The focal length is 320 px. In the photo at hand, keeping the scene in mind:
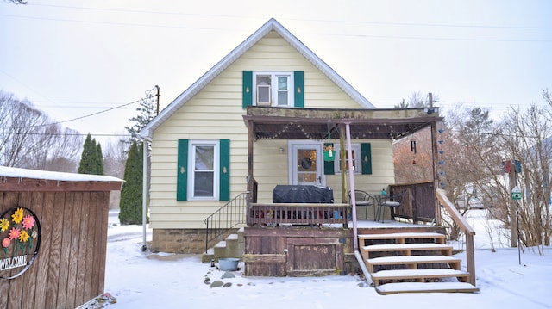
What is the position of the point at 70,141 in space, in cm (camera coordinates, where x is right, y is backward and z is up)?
(-1900, -2958, 119)

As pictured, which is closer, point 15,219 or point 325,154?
point 15,219

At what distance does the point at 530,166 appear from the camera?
260 inches

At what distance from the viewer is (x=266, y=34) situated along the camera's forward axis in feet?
28.8

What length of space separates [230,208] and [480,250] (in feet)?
18.6

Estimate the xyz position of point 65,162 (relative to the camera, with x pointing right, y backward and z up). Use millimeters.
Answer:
(-18622, -28281, -685)

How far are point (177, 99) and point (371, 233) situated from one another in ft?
18.6

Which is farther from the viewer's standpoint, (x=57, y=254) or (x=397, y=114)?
(x=397, y=114)

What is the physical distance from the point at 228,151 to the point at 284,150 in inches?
57.9

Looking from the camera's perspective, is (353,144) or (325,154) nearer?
(325,154)

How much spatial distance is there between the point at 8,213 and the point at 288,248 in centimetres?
406

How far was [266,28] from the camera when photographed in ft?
28.2

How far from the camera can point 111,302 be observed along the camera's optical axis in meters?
4.24

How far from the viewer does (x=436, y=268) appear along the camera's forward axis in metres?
5.58

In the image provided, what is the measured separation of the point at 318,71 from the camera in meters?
8.73

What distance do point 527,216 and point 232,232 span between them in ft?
21.3

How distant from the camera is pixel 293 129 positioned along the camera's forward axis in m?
7.46

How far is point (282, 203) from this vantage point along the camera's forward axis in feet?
20.2

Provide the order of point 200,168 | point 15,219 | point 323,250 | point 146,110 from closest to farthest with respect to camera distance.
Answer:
point 15,219
point 323,250
point 200,168
point 146,110

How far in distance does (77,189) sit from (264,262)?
10.7ft

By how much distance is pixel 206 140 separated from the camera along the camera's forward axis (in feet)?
27.7

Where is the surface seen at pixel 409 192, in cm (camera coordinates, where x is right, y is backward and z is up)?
(304, -730, -87)

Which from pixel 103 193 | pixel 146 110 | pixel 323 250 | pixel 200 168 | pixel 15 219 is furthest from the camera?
pixel 146 110
